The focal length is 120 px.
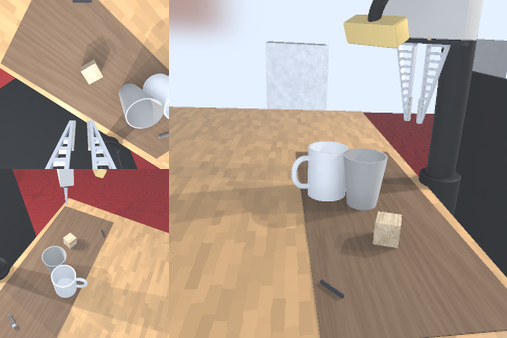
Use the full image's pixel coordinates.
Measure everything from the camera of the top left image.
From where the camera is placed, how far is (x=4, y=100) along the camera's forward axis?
2.150 ft

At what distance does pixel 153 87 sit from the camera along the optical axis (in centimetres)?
28.1

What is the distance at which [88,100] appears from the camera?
343 mm

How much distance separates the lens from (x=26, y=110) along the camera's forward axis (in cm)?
70.0

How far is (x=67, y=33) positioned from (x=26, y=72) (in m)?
0.14

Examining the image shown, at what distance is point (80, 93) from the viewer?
1.092 ft

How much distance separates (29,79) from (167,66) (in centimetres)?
36.3

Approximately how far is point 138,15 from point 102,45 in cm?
9.7

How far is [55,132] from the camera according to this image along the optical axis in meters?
0.72

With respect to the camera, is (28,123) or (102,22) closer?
(102,22)

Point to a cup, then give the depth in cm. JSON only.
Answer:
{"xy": [141, 109], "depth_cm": 29.7}

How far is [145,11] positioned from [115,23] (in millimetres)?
67

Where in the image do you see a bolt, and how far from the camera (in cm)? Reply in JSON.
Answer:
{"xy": [166, 135], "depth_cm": 39.1}

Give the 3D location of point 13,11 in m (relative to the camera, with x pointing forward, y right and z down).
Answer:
(0.252, -0.150, -0.156)

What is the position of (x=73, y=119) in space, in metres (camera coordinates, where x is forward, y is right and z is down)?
(0.937, -0.088, 0.278)

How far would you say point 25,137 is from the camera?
22.79 inches

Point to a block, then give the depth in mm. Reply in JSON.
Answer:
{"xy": [91, 72], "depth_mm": 266}

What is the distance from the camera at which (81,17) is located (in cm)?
25.5
